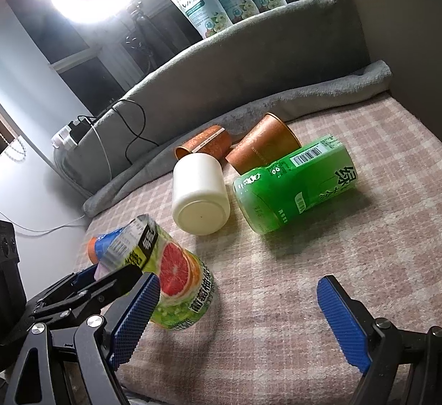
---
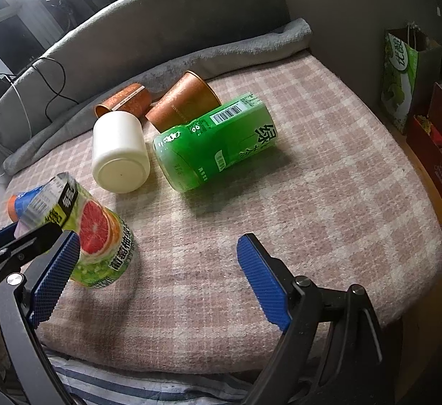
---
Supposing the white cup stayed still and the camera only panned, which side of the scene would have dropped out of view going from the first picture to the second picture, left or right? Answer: left
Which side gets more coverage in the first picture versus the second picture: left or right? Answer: left
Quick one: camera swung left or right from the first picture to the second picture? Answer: right
